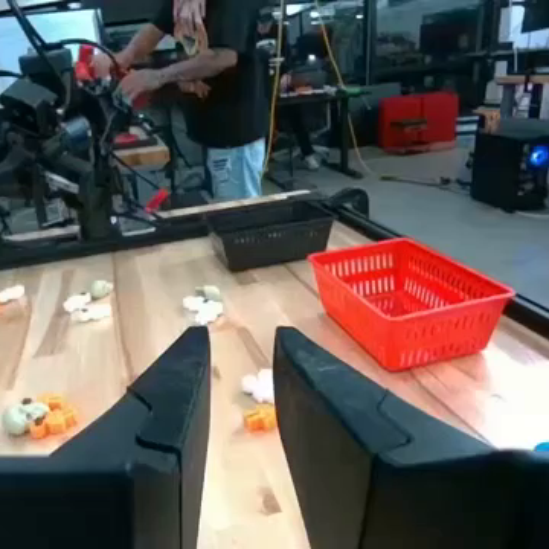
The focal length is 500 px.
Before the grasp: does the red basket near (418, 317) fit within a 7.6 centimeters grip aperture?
no
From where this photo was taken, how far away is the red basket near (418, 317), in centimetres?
about 36.4 centimeters
